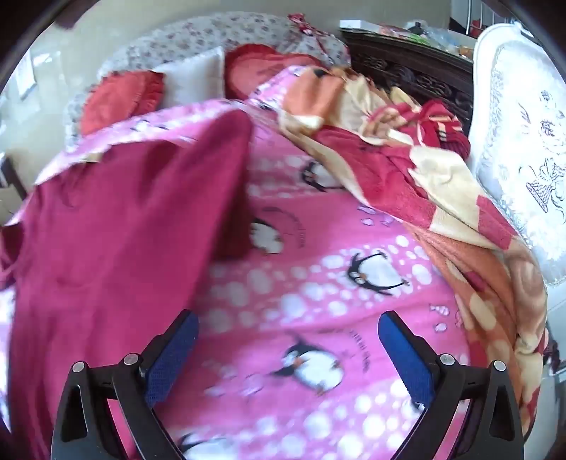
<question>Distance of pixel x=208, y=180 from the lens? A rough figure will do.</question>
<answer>17 centimeters</answer>
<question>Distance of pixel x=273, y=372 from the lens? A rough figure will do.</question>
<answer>14 centimeters</answer>
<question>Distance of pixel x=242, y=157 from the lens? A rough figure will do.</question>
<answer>17 centimeters</answer>
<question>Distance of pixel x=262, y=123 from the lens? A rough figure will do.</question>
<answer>28 centimeters</answer>
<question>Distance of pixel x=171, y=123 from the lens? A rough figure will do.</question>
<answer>29 centimeters</answer>
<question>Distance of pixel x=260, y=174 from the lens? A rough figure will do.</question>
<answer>26 centimeters</answer>
